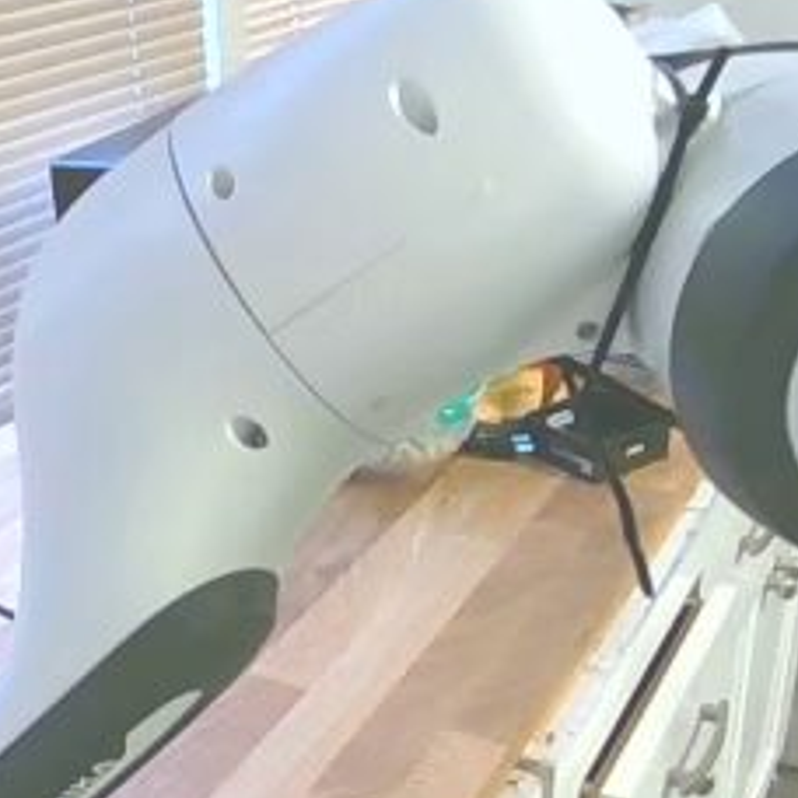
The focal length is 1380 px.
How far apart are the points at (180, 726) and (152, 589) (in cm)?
6.0
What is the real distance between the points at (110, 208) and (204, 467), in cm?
7.2
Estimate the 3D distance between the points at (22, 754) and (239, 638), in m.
0.07
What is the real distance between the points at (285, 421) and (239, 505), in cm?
2.8
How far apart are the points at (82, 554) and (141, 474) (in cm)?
2.9
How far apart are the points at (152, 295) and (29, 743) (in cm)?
13.0
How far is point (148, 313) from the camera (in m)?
0.35
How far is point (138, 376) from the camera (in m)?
0.35
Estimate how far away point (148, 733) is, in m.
0.40
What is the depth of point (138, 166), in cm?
36.2
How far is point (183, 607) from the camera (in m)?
0.37
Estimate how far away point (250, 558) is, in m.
0.38
